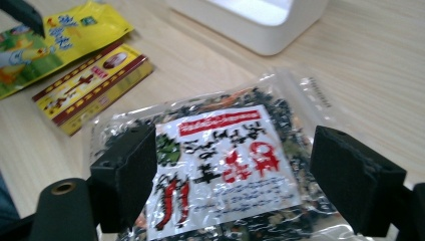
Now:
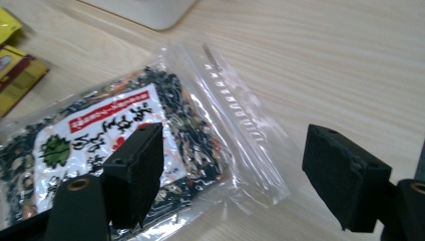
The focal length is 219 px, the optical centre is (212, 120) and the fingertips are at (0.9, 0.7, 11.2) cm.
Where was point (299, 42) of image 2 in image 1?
[408, 93]
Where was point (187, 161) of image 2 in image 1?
[302, 189]
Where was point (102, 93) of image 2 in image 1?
[212, 104]
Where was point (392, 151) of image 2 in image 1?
out of view
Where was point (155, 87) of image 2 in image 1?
[265, 109]
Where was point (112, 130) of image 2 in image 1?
[224, 141]
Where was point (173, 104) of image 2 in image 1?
[285, 130]
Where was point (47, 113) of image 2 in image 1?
[156, 112]
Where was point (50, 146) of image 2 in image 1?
[159, 143]
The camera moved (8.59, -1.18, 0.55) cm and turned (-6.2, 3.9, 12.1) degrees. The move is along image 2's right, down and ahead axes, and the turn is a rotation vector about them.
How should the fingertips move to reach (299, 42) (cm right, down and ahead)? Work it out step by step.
In image 1: (408, 93)
Lens distortion: small
With the camera's turn undone = (408, 93) rotated by (6.2, -3.9, -12.1) degrees = (376, 33)
Disparity in x = 376 − 299 = 77 px
Pixels from centre = 376 − 212 = 164 px
Depth = (focal length × move right − pixels from centre × move ahead) ÷ disparity = (219 × 8.59 − 164 × 0.55) ÷ 77 = (1881.21 − 90.2) ÷ 77 = 1791.01 ÷ 77 = 23.3 cm
Right of the camera = (x − centre x) × depth ÷ focal length = (299 − 212) × 23.3 ÷ 219 = 9.3 cm
Down from the camera = (y − centre y) × depth ÷ focal length = (42 − 120) × 23.3 ÷ 219 = -8.3 cm
Offset = (right, down, depth) − fingertips = (9.3, -8.3, 23.3) − (0.9, 0.7, 11.2) = (8.4, -9.0, 12.1) cm
Is that point where the fingertips would close? no
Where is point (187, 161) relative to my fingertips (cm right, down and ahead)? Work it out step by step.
In image 1: (302, 189)
Lens distortion: small
With the camera's turn undone = (302, 189) rotated by (6.2, -3.9, -12.1) degrees = (293, 145)
Disparity in x = 293 − 187 = 106 px
Pixels from centre = 293 − 212 = 81 px
Depth = (focal length × move right − pixels from centre × move ahead) ÷ disparity = (219 × 8.59 − 81 × 0.55) ÷ 106 = (1881.21 − 44.55) ÷ 106 = 1836.66 ÷ 106 = 17.3 cm
Right of the camera = (x − centre x) × depth ÷ focal length = (187 − 212) × 17.3 ÷ 219 = -2.0 cm
Down from the camera = (y − centre y) × depth ÷ focal length = (161 − 120) × 17.3 ÷ 219 = 3.2 cm
Offset = (right, down, depth) − fingertips = (-2.0, 3.2, 17.3) − (0.9, 0.7, 11.2) = (-2.9, 2.5, 6.1) cm
Is that point where the fingertips would close? no
